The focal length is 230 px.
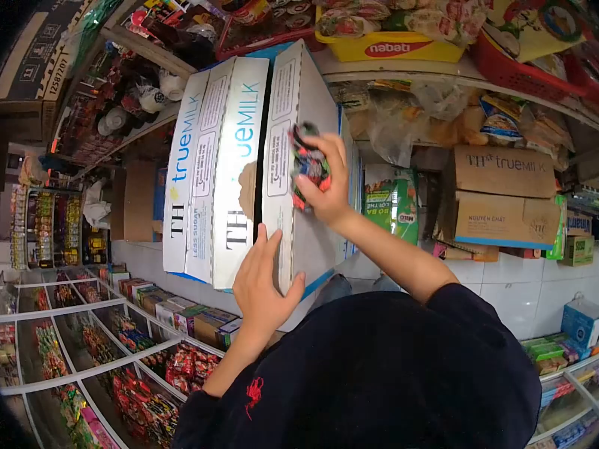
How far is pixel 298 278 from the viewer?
0.279 meters

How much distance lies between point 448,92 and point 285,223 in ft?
2.245

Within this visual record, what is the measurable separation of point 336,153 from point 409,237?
83.3cm

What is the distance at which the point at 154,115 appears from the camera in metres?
0.639

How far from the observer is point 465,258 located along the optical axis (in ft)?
2.504

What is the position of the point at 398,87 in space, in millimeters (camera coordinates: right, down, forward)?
(326, -466, 624)

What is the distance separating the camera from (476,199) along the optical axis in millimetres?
547

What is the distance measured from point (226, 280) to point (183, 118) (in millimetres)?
309

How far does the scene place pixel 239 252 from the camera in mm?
327

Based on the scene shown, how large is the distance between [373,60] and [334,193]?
315 mm

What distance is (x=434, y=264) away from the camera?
285mm

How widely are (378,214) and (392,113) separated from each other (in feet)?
1.579

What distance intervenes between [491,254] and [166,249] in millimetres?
1056

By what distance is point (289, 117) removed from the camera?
28.7cm

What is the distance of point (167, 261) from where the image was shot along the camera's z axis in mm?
363

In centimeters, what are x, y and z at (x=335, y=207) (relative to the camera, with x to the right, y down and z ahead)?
(4.2, -2.0, 27.0)

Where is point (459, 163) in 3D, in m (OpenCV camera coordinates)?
(0.497, -0.195, 0.576)

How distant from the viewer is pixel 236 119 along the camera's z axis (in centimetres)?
32.5
